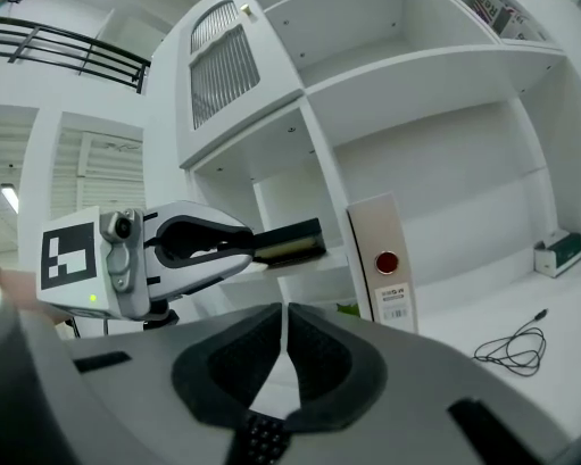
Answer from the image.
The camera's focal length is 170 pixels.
Need to know the nearer one: the point at <441, 218> or the point at <167, 117>.

I'd say the point at <441, 218>.

Estimate depth: the point at <333, 123>. Use inches. No need to be exact.

Close to 12 inches.

how about the point at <404, 210>, is it farther than 9 inches from the camera
(Y/N)

Y

I need to know if the point at <130, 223> is closer than 10 inches to the camera. (Y/N)

Y

If I'm looking through this camera, how far away is the point at <191, 205>? Use inches. No need to be exact.

Somewhere near 6 inches.

What depth does the camera see the point at <376, 310> at? Use inches. No need to be exact.

The camera is 8 inches from the point at <376, 310>.

